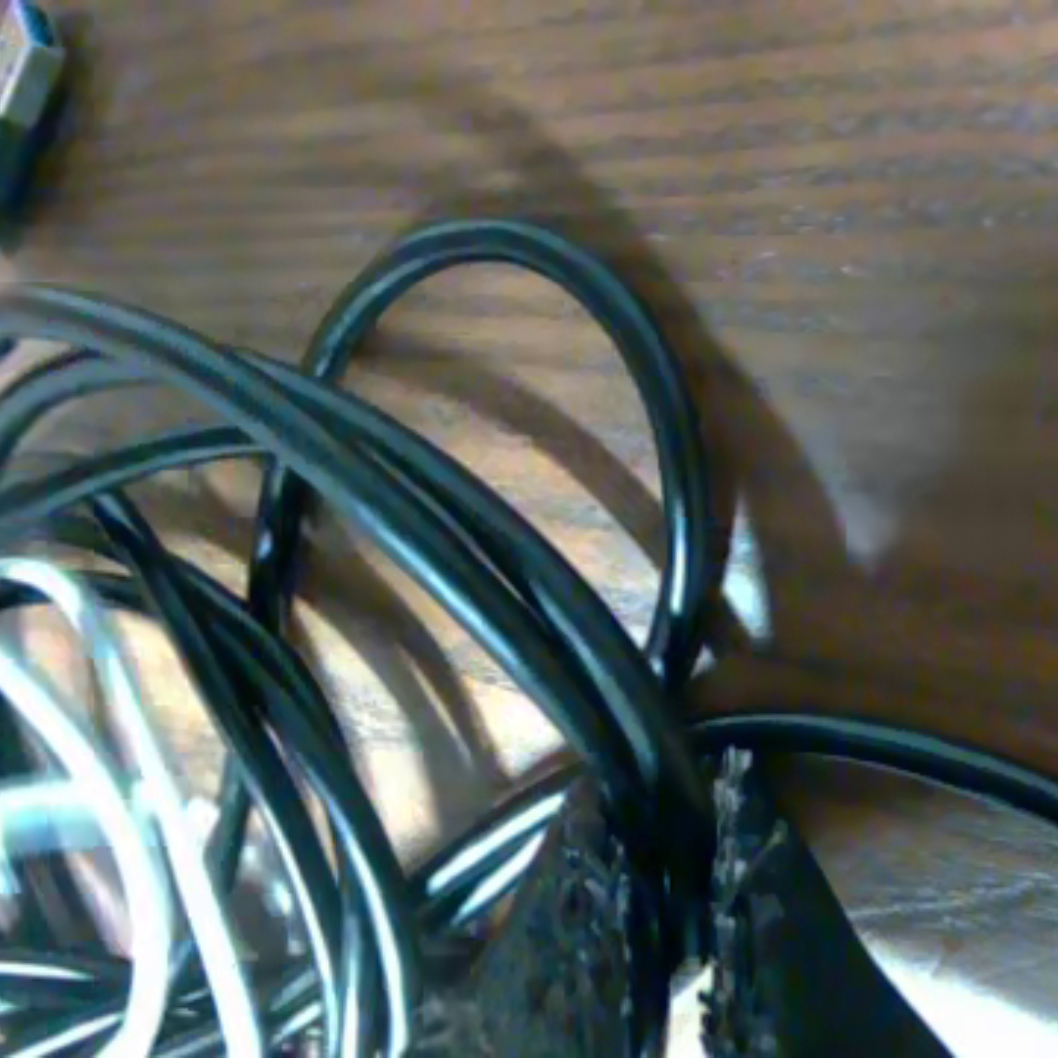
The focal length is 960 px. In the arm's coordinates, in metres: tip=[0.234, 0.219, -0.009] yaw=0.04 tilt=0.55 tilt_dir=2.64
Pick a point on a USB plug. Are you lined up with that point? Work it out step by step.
USB plug: pixel (13, 54)
Spot straight below the gripper: (677, 846)
Offset right in the image ~ -0.095 m
Offset up in the image ~ 0.091 m
Image right, in the arm's axes = (cos(yaw), sin(yaw)) = (cos(0.04), sin(0.04)) = (0.999, 0.040)
Image up, in the arm's axes = (-sin(yaw), cos(yaw)) = (-0.040, 0.999)
Move = offset right * image right + offset up * image up = -0.095 * (0.999, 0.040) + 0.091 * (-0.040, 0.999) = (-0.099, 0.087) m
New position = tip + move = (0.234, 0.219) + (-0.099, 0.087) = (0.135, 0.306) m
Length of the move = sqrt((-0.099)**2 + 0.087**2) = 0.132 m
Lined up (within 0.02 m)? 0.132 >= 0.02, so no
